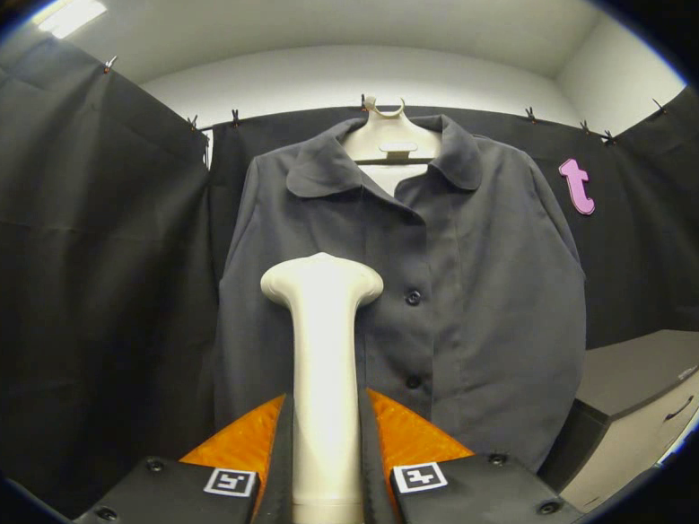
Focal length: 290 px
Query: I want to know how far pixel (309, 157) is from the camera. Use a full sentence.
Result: The distance between the camera and pixel (309, 157) comes out to 36.2 centimeters.
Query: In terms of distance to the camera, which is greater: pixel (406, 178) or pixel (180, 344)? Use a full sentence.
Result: Of pixel (406, 178) and pixel (180, 344), the more remote from the camera is pixel (180, 344).
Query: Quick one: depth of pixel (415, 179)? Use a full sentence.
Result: The distance between the camera and pixel (415, 179) comes out to 33.7 centimeters.
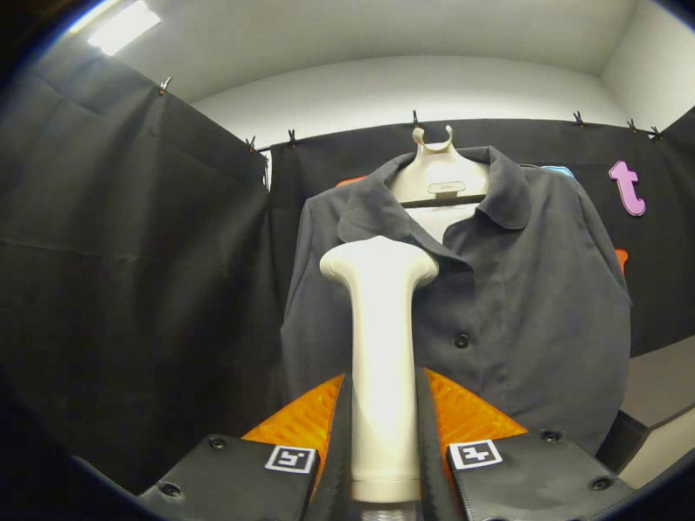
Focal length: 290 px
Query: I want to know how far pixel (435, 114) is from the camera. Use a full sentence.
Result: The distance between the camera and pixel (435, 114) comes out to 112.5 centimeters.
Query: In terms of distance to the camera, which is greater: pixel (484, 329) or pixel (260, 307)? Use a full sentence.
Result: Of pixel (484, 329) and pixel (260, 307), the more remote from the camera is pixel (260, 307).
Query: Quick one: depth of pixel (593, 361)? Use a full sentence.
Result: The distance between the camera and pixel (593, 361) comes out to 22.3 centimeters.
